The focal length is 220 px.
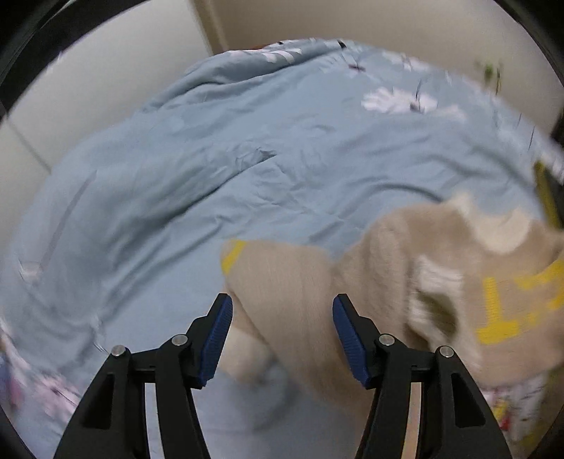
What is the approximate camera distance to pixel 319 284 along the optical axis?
15.8cm

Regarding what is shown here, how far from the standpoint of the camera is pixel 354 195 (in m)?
0.211

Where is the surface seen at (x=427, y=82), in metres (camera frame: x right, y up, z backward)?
(0.382, 0.413, -0.347)

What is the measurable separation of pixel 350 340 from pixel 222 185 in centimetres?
25.5

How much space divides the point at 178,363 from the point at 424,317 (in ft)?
0.430

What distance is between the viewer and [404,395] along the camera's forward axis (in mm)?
45

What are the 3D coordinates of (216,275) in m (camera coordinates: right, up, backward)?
(-0.074, -0.040, -0.243)

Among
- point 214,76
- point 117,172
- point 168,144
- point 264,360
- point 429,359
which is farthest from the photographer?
point 214,76

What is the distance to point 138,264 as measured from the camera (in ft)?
0.850

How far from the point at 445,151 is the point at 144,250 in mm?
403

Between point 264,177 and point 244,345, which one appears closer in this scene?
point 244,345

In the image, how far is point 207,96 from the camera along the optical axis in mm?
391

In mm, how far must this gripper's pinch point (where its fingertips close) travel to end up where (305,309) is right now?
28

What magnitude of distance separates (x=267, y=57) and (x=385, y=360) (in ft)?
2.146

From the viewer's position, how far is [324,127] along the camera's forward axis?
31.7cm

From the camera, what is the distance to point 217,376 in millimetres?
191

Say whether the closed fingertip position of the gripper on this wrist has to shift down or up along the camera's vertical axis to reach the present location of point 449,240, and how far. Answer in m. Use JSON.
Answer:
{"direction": "up", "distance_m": 0.035}

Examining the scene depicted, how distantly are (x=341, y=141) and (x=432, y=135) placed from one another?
114 millimetres

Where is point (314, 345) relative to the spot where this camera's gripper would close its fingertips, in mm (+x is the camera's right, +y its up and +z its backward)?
(23, -35, -2)

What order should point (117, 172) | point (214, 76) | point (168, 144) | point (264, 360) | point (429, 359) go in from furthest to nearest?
1. point (214, 76)
2. point (168, 144)
3. point (117, 172)
4. point (264, 360)
5. point (429, 359)

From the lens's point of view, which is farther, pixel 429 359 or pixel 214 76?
pixel 214 76

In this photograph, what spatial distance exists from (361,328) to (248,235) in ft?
0.629

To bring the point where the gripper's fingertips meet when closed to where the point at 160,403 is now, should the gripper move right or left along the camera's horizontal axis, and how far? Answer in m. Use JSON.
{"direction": "left", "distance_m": 0.035}

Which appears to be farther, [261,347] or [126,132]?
[126,132]

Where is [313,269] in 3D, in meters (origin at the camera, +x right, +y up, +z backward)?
(0.026, -0.022, -0.166)

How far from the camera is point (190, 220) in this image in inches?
10.74

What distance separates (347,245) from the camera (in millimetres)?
200
